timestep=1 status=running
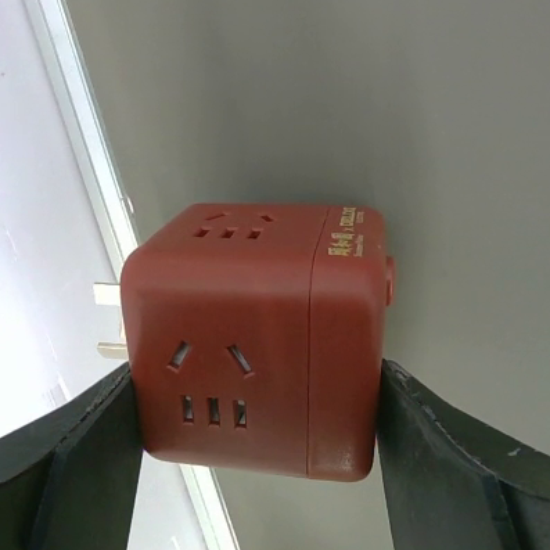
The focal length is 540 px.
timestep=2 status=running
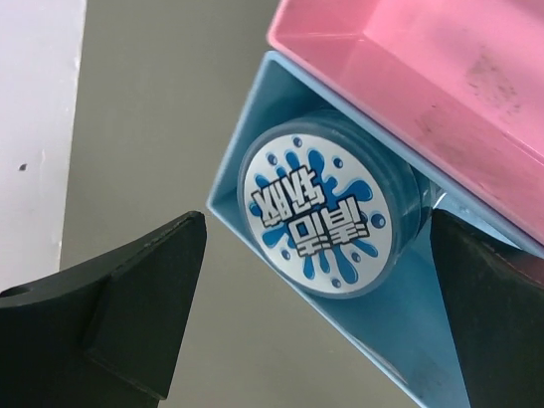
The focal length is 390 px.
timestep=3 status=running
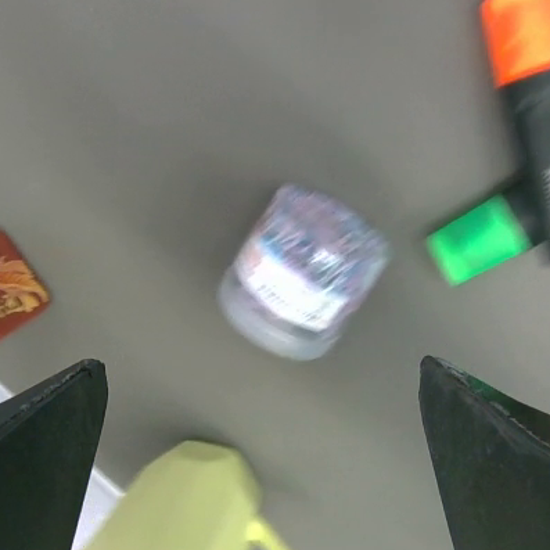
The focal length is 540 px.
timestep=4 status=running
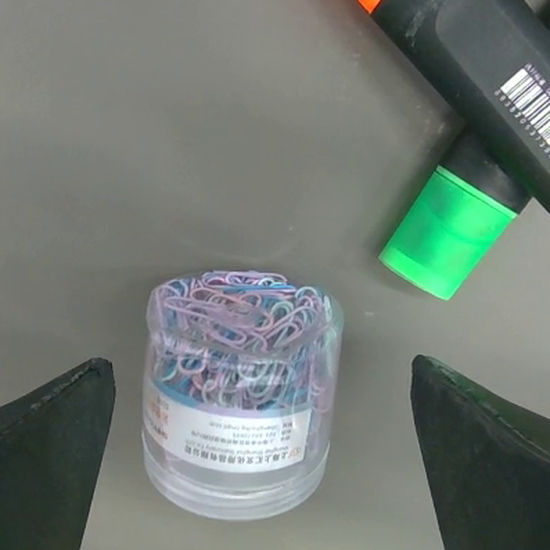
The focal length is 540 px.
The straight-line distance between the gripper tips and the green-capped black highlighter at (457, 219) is 0.07 m.
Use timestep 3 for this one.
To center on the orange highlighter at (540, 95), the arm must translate right.
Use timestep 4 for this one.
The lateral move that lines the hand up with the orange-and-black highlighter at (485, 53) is 0.05 m right.
